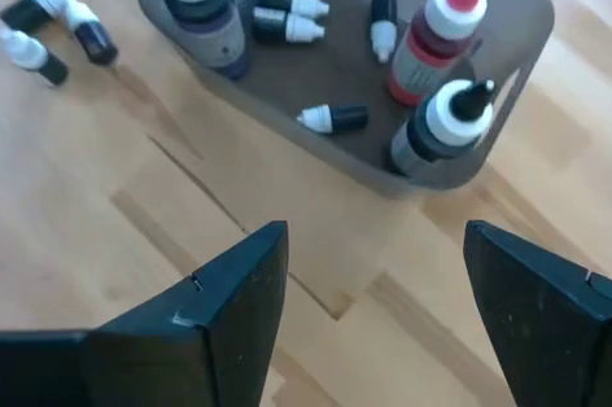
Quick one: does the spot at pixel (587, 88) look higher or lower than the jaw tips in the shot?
higher
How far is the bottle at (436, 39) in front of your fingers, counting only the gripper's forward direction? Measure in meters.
0.132 m
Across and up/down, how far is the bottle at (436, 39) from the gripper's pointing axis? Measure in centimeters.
right: 3.5 cm; up: 4.4 cm
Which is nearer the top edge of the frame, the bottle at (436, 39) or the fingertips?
the bottle at (436, 39)
